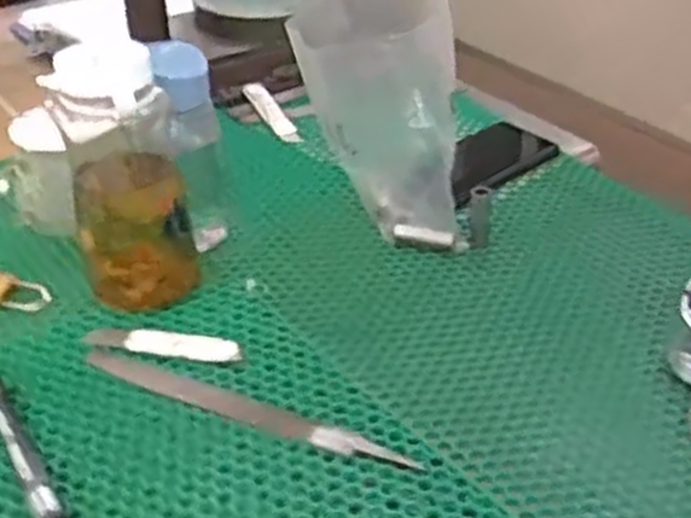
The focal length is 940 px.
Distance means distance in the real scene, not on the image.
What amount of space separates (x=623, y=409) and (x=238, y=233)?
33.8 centimetres

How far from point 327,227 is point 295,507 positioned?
30.5cm

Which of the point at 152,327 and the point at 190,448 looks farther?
the point at 152,327

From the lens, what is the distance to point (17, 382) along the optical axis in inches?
24.43

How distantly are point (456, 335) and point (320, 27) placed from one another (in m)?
0.249

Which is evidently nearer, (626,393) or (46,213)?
(626,393)

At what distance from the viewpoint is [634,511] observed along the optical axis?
519 millimetres

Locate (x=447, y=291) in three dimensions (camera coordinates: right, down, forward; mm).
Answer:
(77, 25, 704)

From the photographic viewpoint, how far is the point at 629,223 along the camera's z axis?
786 mm

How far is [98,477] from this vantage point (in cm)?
54.7

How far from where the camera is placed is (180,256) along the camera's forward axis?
68.0 cm

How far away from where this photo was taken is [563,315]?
678 mm

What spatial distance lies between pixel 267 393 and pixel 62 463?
12.9 cm

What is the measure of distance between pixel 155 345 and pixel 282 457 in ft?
0.454

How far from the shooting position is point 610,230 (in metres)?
0.776

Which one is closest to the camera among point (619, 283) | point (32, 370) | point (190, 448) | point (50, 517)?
point (50, 517)

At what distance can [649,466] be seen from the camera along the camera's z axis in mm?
549

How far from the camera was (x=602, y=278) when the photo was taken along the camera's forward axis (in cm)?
70.8

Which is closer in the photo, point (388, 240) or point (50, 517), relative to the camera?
point (50, 517)

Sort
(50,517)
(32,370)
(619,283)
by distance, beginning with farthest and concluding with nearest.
(619,283) → (32,370) → (50,517)

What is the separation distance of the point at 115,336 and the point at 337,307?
0.157 m

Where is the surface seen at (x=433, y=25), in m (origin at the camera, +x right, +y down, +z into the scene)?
(0.065, -0.170, 0.689)

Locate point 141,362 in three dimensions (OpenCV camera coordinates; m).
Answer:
(-0.134, 0.069, 0.631)
